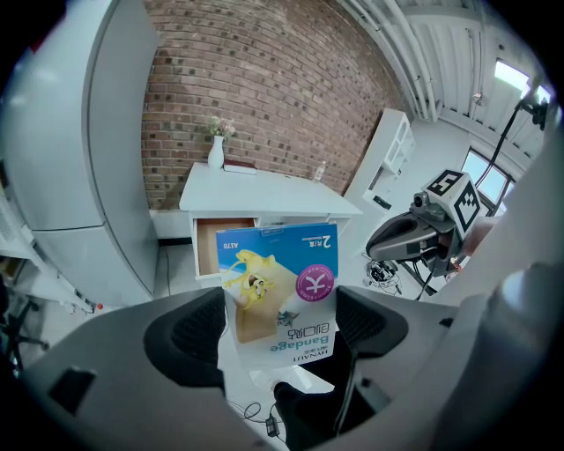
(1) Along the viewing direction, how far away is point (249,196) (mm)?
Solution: 660
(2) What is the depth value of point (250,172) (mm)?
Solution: 926
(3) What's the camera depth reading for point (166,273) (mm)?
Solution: 878
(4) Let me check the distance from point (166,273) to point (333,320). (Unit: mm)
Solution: 1342
